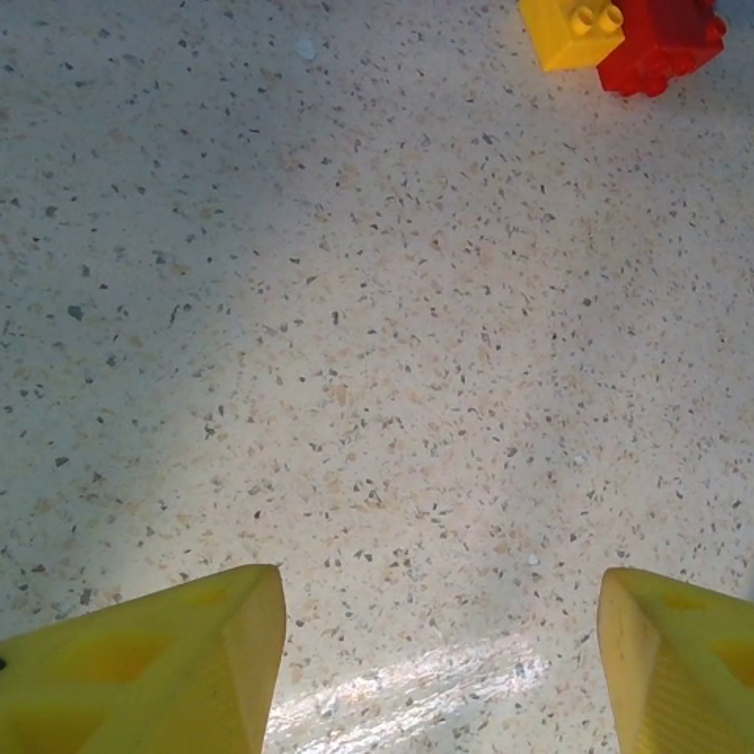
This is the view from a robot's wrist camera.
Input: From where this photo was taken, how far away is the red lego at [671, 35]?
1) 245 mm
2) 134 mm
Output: 1
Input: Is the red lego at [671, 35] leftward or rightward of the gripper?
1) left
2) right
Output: 2
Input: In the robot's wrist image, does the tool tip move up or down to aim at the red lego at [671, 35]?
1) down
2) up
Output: 2
